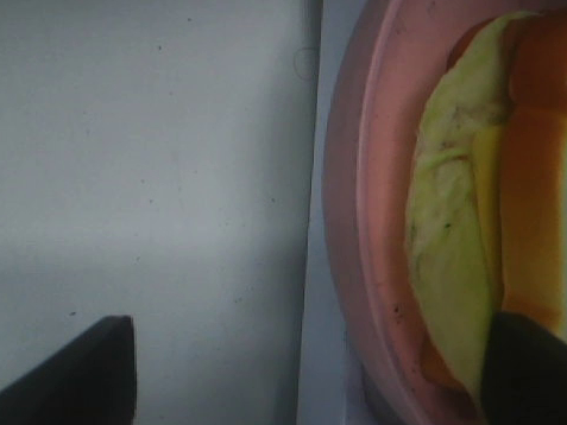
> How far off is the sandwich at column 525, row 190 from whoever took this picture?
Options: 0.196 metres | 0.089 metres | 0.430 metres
0.196 metres
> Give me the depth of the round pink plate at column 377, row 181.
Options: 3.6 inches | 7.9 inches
7.9 inches
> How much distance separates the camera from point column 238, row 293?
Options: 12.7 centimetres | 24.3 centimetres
24.3 centimetres
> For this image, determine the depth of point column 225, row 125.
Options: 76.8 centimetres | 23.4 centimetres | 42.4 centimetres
23.4 centimetres
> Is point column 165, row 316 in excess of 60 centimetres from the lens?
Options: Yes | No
No
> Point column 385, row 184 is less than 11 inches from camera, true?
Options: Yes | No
Yes
